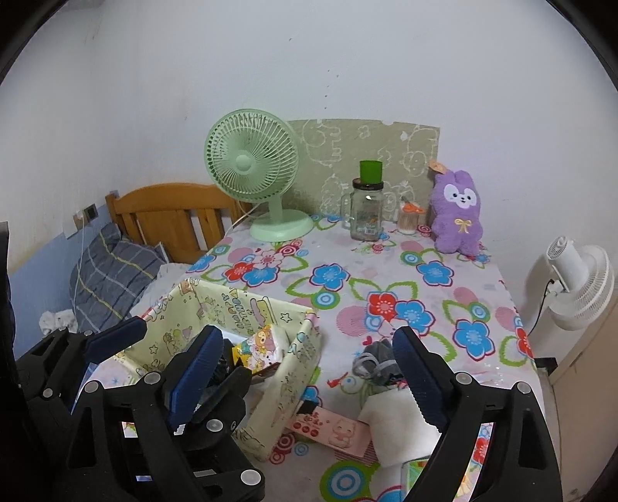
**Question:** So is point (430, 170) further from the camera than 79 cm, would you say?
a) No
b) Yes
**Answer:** a)

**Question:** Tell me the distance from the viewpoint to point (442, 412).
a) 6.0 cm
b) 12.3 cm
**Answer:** a)

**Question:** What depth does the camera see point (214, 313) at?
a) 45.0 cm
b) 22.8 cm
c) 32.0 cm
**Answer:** c)

